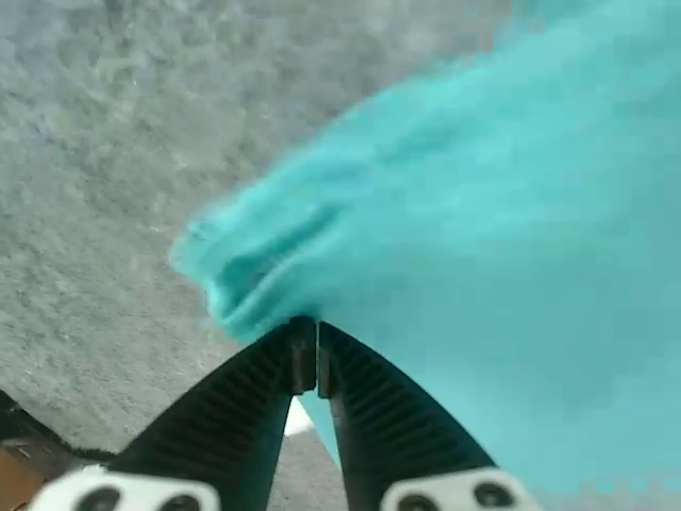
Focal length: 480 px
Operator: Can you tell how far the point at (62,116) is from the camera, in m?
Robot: 0.129
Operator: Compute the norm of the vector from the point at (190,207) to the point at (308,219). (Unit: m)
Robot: 0.037
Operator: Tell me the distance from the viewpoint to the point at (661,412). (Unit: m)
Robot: 0.164
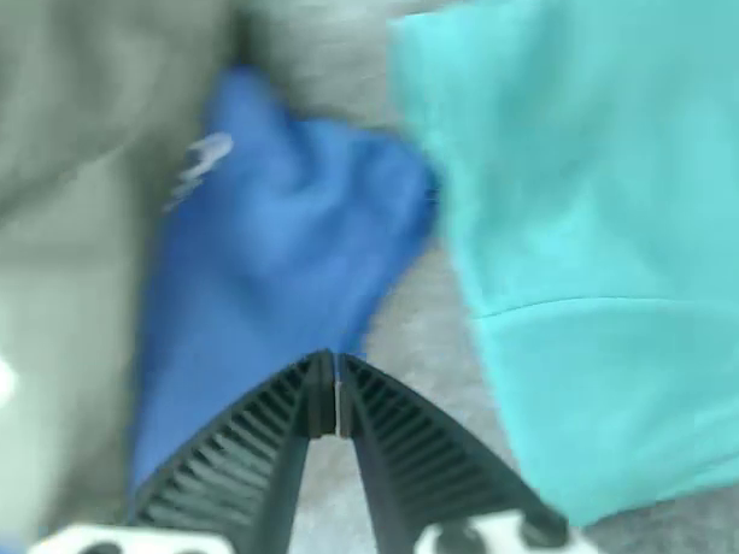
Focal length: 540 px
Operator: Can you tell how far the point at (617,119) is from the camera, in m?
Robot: 0.208
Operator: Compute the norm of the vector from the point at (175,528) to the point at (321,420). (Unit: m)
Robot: 0.046
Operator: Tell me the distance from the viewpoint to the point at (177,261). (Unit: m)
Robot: 0.172
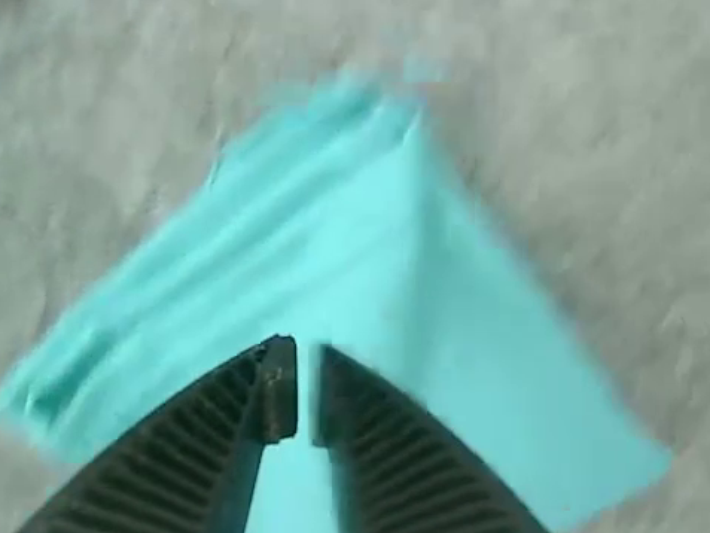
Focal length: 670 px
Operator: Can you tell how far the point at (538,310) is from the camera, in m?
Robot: 0.221
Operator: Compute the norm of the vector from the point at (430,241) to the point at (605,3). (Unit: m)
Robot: 0.086
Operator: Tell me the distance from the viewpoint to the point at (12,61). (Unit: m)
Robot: 0.186
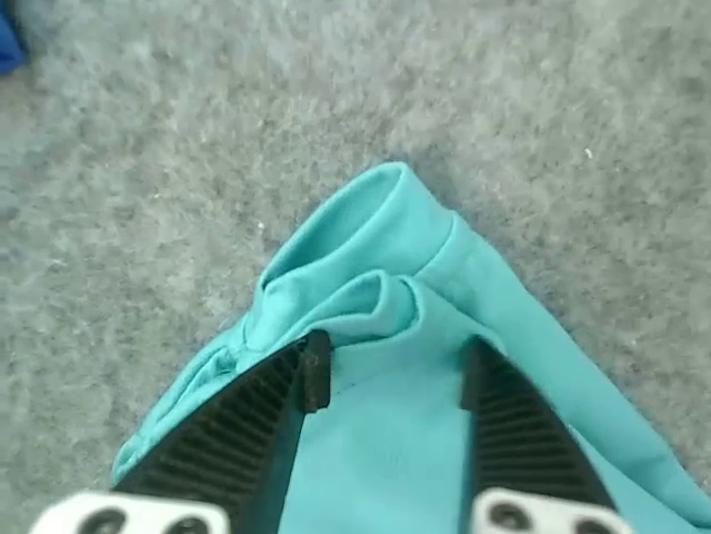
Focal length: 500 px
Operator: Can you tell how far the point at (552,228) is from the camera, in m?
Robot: 0.140
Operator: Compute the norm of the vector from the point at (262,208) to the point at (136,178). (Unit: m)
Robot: 0.034
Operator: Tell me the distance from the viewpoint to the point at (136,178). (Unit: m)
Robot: 0.133
